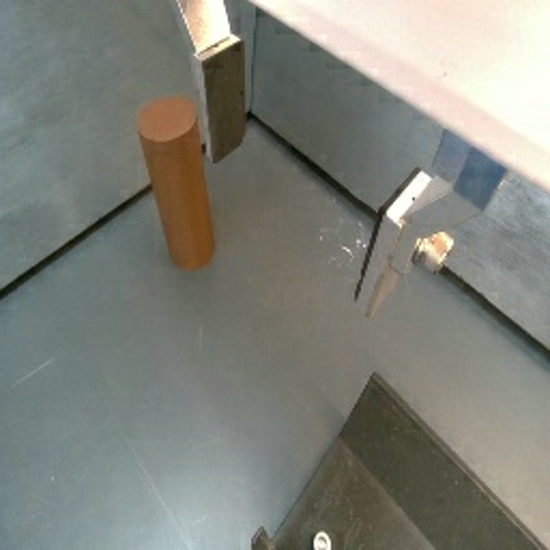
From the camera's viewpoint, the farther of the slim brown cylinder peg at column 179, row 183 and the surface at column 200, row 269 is the surface at column 200, row 269.
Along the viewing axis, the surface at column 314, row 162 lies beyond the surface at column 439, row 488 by 16cm.
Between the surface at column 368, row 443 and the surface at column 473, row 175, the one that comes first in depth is the surface at column 473, row 175.
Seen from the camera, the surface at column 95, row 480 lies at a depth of 21cm.
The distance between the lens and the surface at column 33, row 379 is 25cm.
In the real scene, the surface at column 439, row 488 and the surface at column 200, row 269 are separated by 21cm, point to point.
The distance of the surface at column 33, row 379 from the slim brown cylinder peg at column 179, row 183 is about 15cm.
